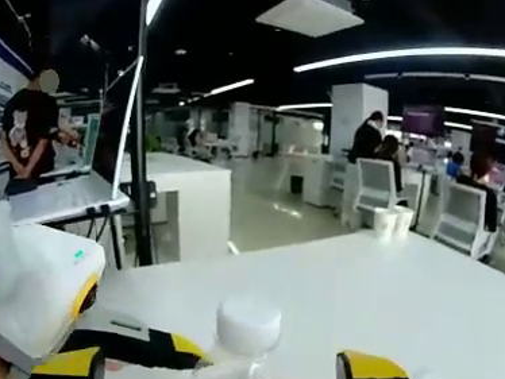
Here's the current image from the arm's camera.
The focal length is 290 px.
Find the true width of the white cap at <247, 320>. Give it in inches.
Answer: Around 1.2 inches, I'd say.
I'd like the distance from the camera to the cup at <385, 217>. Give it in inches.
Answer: 27.4 inches or so.
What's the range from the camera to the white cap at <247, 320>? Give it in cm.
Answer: About 12.9 centimetres.
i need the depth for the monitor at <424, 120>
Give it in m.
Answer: Around 2.336 metres.
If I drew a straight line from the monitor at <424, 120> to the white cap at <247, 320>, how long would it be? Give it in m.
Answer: approx 3.379 metres
